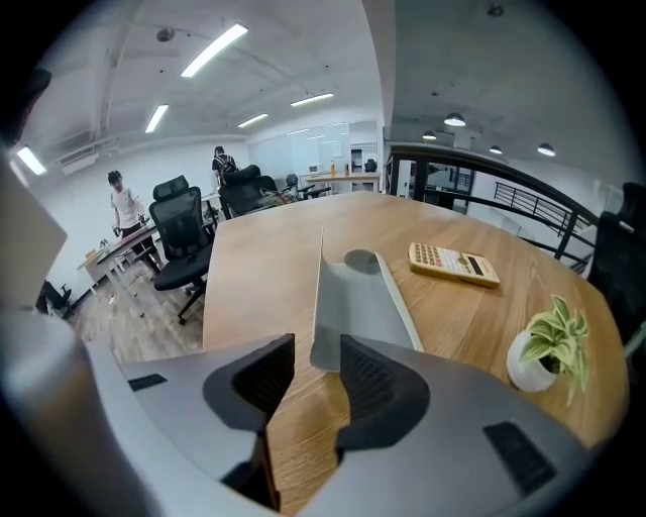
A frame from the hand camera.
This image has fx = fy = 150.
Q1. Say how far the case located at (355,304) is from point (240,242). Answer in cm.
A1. 32.6 centimeters

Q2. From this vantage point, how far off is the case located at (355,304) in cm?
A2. 17.6 centimeters

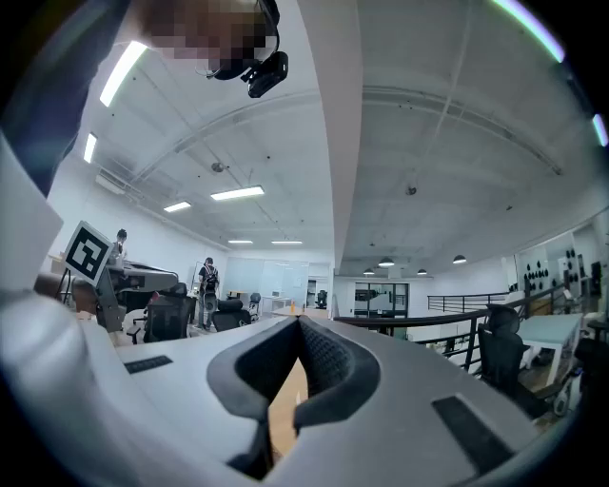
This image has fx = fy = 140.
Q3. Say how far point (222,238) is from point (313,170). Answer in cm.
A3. 509.4 centimeters

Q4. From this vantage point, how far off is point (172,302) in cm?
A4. 119.2 centimeters

